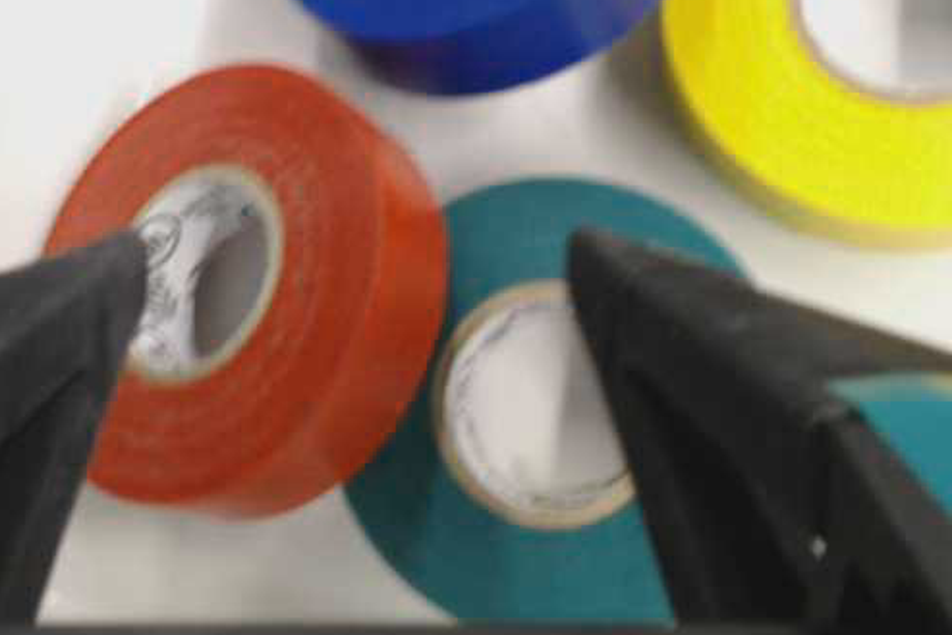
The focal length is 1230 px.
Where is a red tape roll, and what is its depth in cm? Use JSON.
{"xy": [250, 427], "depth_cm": 17.8}
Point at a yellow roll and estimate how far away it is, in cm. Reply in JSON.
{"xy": [839, 153], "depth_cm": 17.9}
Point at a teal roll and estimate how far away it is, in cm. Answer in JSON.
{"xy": [485, 568], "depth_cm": 18.2}
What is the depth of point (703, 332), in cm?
11.8
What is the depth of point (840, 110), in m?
0.18
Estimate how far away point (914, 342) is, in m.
0.11
